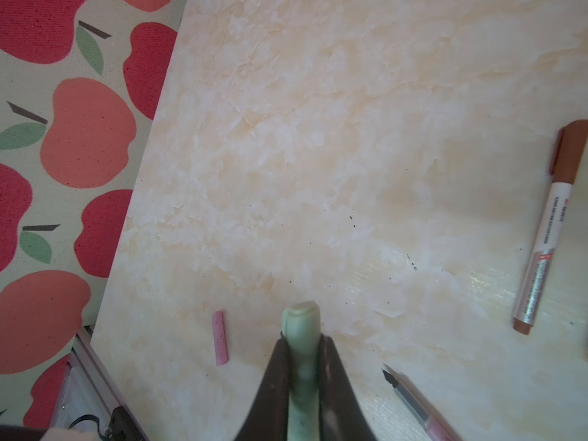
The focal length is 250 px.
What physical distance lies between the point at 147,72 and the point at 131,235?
0.319m

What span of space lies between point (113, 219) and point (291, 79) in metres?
0.475

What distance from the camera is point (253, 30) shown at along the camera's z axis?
14.31 inches

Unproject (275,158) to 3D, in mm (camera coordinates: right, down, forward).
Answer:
(-22, -74, 312)

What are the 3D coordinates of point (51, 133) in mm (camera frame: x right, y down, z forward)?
(-413, -139, 432)

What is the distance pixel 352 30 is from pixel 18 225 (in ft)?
1.935

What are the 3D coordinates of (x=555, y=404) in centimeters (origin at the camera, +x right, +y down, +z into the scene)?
(17.2, 11.3, 16.1)

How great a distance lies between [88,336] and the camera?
0.540 meters

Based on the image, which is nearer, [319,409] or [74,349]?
[319,409]

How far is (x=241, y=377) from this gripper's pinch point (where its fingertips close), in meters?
0.250

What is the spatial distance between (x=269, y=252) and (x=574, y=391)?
26.3cm

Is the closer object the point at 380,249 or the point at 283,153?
the point at 380,249

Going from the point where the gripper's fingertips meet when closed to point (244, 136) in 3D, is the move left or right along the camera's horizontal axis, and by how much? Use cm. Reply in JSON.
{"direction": "left", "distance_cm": 7.2}

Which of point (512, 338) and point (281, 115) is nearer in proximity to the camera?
point (512, 338)

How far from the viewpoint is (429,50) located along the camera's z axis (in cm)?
22.5

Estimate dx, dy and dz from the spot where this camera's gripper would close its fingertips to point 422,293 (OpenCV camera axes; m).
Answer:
(0.107, 0.011, 0.112)

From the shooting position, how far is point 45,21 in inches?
15.47

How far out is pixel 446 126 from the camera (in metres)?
0.211

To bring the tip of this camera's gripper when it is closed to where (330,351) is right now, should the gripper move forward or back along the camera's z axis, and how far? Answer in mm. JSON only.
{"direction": "back", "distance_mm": 17}

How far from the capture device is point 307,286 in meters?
0.269

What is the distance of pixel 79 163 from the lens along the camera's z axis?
0.472 meters

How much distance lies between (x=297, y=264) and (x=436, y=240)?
13.9 cm

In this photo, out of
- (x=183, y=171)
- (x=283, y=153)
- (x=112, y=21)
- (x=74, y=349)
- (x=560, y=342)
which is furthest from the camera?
(x=74, y=349)

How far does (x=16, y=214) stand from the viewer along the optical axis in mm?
426

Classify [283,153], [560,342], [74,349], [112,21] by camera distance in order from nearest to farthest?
[560,342] < [283,153] < [112,21] < [74,349]

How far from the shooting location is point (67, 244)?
49.1cm

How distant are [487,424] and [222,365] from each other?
27.0cm
